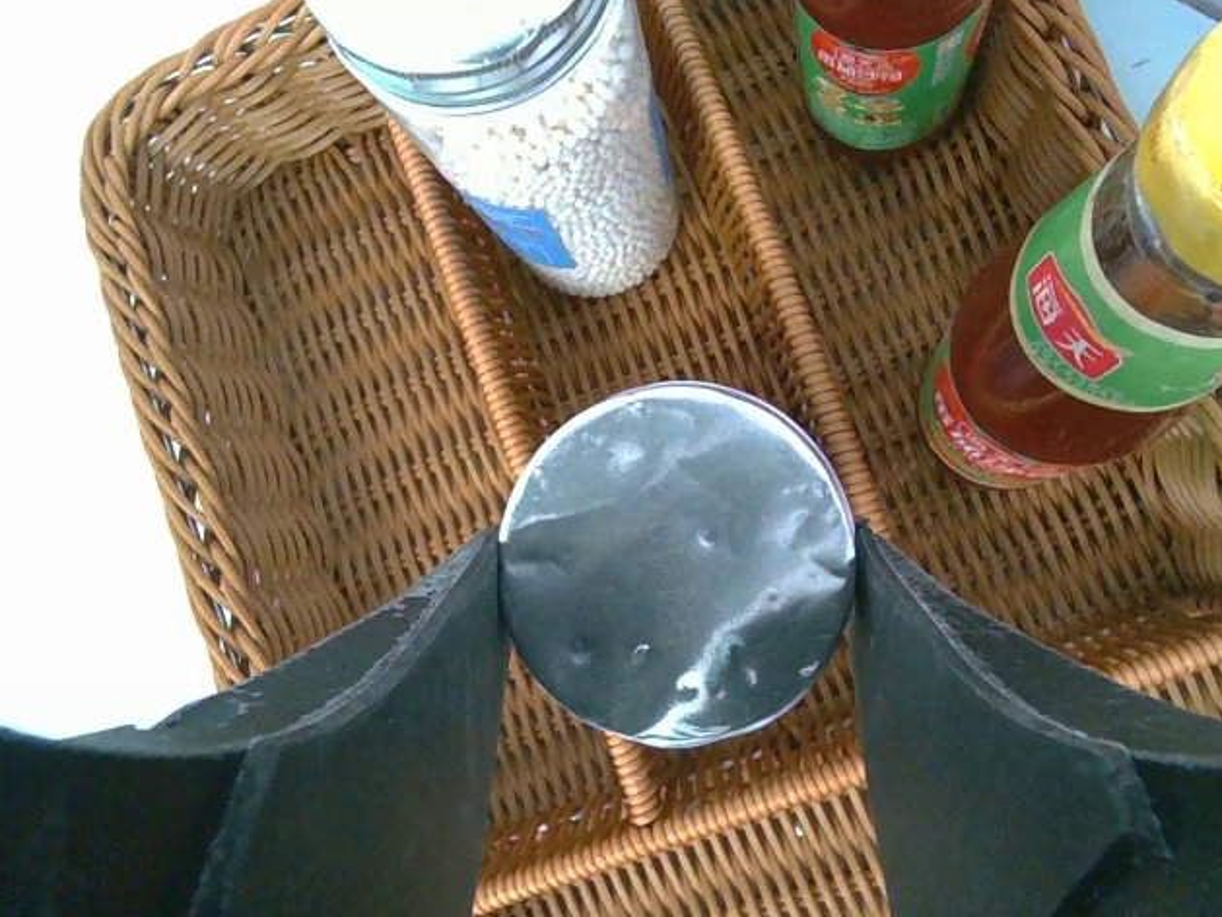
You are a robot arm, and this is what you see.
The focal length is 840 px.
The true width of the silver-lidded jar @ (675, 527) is 2.1 in.
